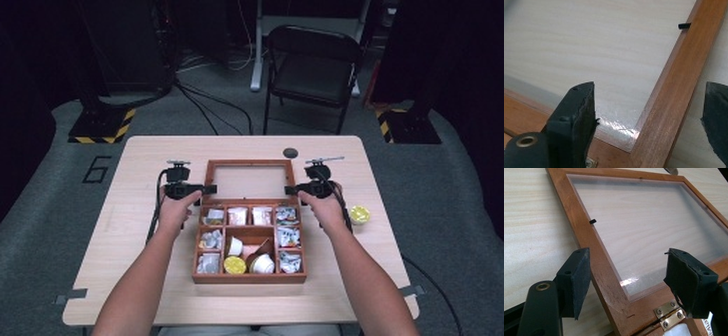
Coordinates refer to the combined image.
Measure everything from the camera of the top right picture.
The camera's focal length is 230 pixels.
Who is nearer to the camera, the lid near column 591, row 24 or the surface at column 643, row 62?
surface at column 643, row 62
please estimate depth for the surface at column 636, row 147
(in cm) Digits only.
11.3
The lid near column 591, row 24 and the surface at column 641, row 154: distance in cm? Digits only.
14.9
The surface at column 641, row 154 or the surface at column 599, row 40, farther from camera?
surface at column 599, row 40
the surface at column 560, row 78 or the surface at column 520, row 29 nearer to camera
surface at column 560, row 78
